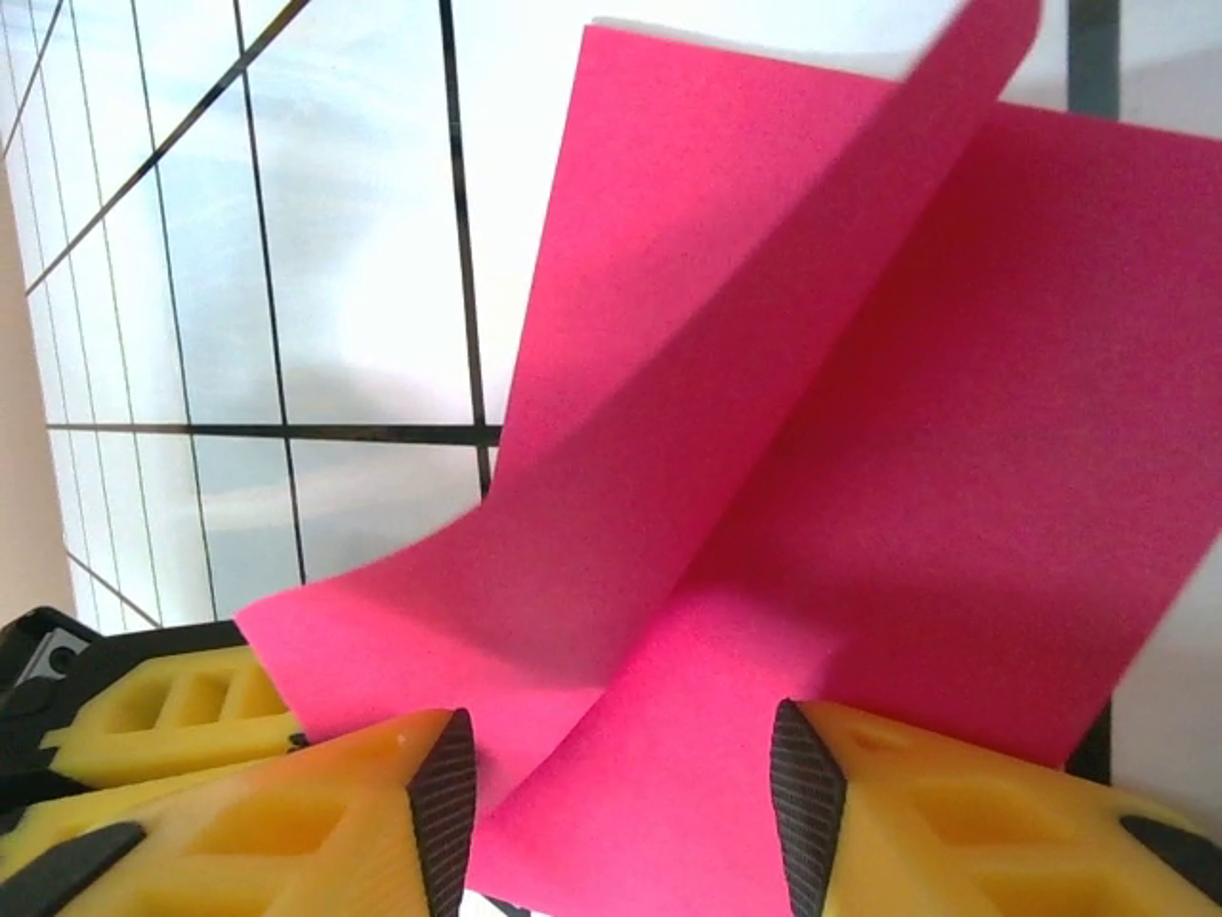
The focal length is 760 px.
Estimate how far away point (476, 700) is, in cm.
10.5
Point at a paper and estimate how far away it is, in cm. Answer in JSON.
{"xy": [978, 507], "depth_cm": 7.7}
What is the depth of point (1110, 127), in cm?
6.4
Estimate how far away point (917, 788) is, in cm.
6.9
